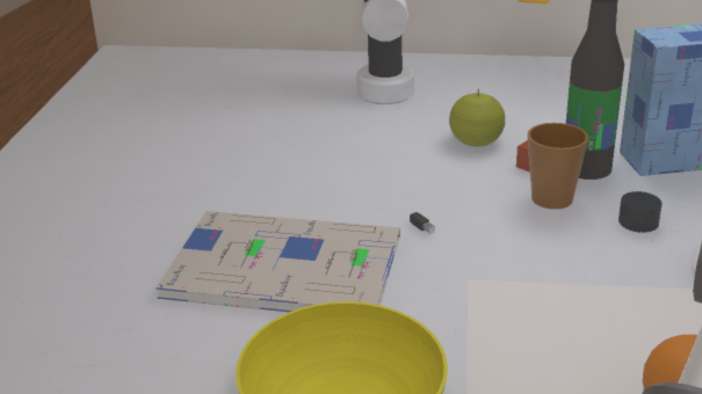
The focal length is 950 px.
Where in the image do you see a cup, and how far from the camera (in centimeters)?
(555, 163), 103.8 centimeters

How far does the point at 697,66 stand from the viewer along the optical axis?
107.2 centimetres

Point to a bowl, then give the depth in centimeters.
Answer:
[341,378], 83.2 centimeters

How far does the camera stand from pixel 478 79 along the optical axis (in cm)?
140.0

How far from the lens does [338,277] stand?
0.949 metres

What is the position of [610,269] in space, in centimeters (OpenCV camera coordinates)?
(26.5, 7.4, 97.0)

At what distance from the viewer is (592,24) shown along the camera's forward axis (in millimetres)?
1056

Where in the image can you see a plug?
[421,223]

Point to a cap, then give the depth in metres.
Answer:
(639, 211), 1.016 metres

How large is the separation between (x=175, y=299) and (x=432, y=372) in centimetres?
28.7

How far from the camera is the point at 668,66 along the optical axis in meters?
1.066

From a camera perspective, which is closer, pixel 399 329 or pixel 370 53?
pixel 399 329

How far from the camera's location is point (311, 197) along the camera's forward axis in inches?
43.81

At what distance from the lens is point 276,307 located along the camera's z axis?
0.925 meters

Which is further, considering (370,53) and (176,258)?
(370,53)

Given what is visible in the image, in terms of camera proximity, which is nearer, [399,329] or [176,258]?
[399,329]

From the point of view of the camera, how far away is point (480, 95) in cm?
119.1

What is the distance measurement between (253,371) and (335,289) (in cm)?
15.8

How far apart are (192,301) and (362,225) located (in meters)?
0.206

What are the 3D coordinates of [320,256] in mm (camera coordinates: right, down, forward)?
(-31, 62, 983)

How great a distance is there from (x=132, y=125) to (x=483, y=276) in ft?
1.871
